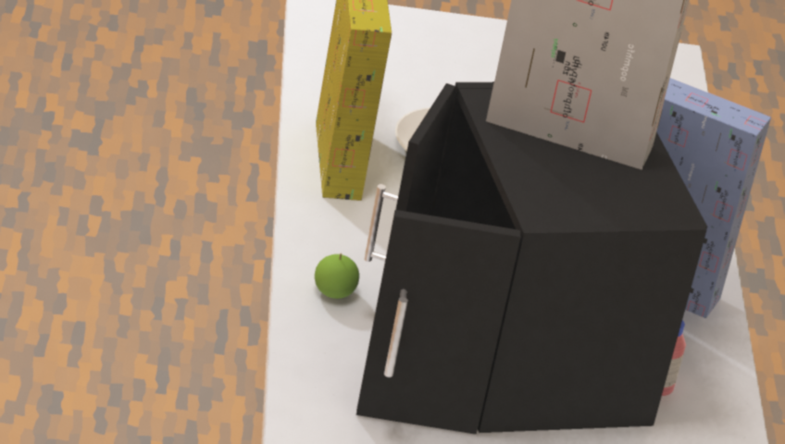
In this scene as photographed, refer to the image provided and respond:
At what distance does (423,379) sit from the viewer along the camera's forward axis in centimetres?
354.0

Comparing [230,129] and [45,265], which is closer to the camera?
[45,265]

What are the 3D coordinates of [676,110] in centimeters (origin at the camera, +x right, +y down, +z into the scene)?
(37.6, -14.8, 373.0)

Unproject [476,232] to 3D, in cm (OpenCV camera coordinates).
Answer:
(10.1, 1.3, 340.5)

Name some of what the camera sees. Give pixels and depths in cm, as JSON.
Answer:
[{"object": "box", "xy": [351, 94], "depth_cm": 386.1}]

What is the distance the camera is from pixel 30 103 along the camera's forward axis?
564.7cm

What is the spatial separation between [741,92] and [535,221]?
2742 mm

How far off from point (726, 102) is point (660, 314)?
359 millimetres

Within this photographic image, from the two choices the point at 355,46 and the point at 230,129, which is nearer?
the point at 355,46

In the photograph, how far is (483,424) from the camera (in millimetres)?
3586

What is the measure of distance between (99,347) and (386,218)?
1247mm

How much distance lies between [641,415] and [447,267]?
0.381 m

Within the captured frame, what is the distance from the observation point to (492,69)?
14.123ft

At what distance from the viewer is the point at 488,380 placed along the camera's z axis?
11.596ft

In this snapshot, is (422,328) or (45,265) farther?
(45,265)

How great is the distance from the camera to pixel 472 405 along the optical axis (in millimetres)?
3559

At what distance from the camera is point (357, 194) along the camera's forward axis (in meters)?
3.962

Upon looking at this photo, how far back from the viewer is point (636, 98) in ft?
11.515
